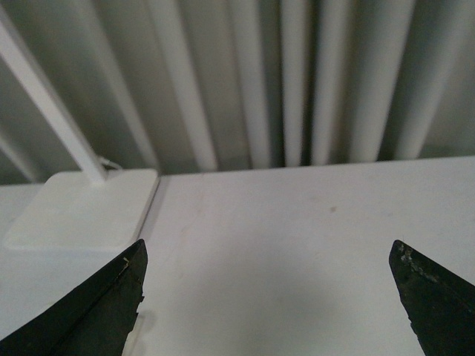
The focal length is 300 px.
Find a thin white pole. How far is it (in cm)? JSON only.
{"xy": [17, 55], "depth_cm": 34.4}
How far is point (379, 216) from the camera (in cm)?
42.8
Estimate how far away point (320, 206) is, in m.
0.456
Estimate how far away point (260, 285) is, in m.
0.372
